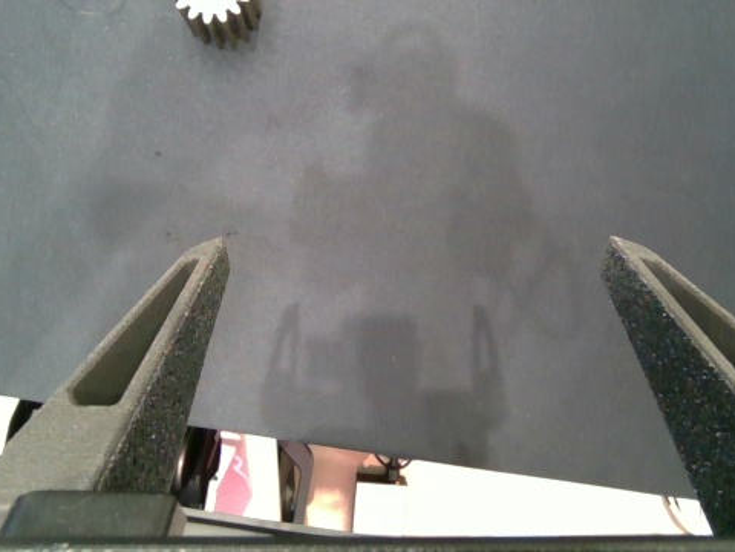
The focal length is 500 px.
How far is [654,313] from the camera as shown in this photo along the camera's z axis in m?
0.101

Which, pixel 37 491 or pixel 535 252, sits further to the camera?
pixel 535 252

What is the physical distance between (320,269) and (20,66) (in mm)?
202

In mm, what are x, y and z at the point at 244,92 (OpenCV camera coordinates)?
(-69, -102, 278)

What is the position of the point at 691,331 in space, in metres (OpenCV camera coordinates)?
(0.059, 0.010, 0.090)

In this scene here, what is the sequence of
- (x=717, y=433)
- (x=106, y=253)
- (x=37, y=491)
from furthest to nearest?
(x=106, y=253), (x=717, y=433), (x=37, y=491)

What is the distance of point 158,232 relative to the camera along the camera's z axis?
27.2 centimetres

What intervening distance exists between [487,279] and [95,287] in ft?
0.705

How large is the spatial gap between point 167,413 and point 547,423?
0.771ft

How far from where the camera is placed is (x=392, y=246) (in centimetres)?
27.6

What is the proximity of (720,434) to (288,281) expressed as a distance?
0.218 meters

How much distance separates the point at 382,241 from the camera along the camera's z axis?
27.6 centimetres

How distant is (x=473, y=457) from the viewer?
0.890ft

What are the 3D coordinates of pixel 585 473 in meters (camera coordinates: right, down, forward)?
(0.121, 0.109, 0.272)

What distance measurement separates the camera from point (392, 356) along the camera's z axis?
0.273 metres

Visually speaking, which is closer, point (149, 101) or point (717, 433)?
point (717, 433)

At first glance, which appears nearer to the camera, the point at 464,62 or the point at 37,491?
the point at 37,491

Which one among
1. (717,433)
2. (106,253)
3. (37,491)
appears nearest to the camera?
(37,491)

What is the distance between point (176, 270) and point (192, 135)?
19.0 centimetres

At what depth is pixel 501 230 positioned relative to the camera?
278 mm

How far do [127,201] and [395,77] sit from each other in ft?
0.539

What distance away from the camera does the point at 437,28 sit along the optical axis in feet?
0.930

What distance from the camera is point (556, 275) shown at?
0.911 ft
